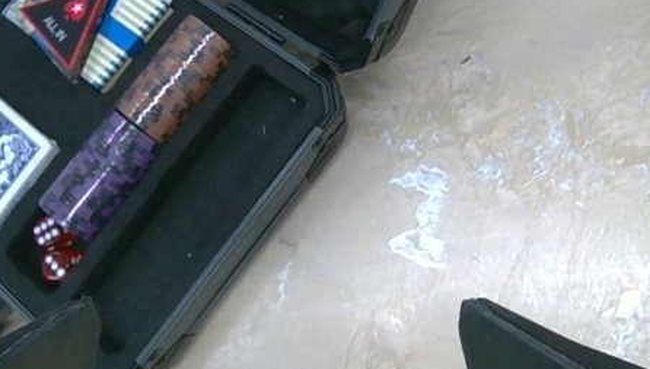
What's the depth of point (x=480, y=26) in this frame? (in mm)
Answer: 392 millimeters
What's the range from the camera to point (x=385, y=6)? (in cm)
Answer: 31 centimeters
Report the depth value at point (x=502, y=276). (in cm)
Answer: 36 centimeters
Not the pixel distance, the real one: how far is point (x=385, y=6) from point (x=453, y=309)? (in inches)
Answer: 7 inches
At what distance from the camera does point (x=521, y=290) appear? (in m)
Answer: 0.36 meters
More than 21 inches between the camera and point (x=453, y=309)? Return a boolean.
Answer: false
